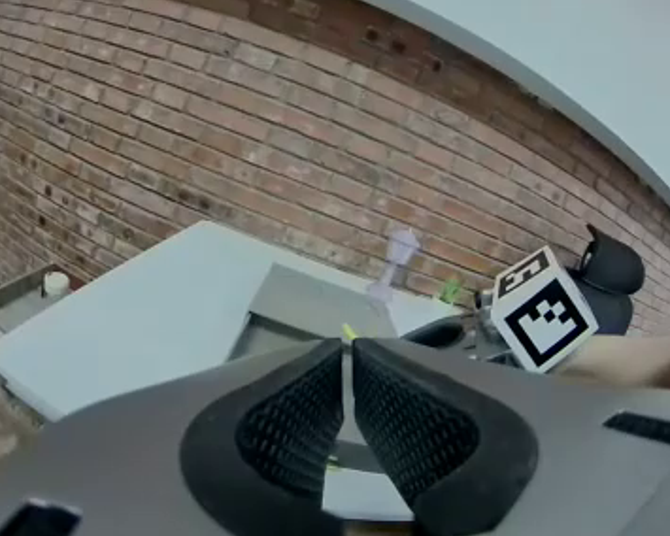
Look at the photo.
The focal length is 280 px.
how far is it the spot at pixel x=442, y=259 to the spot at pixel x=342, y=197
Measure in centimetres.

34 cm

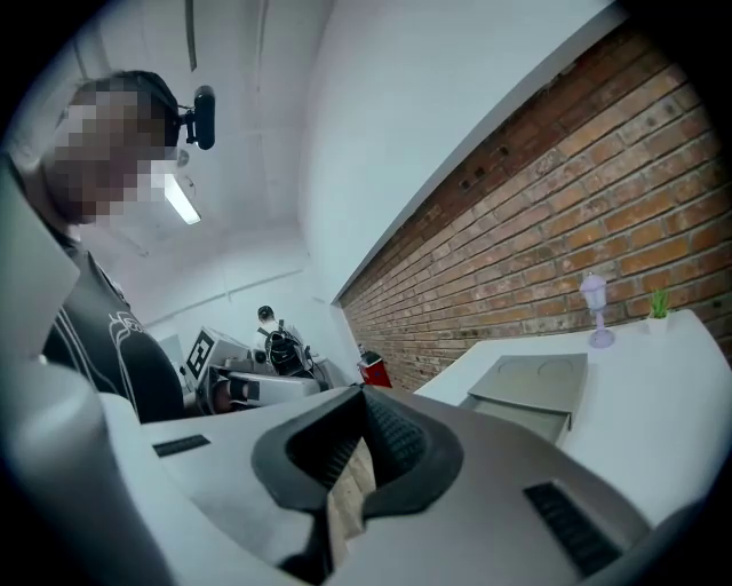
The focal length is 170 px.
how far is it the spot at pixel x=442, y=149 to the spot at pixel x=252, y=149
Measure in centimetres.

202 cm

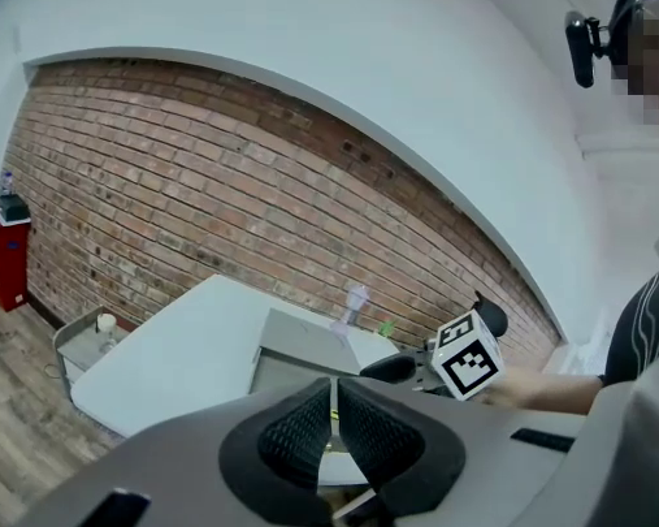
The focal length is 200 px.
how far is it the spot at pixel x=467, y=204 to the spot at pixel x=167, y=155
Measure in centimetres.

114 cm

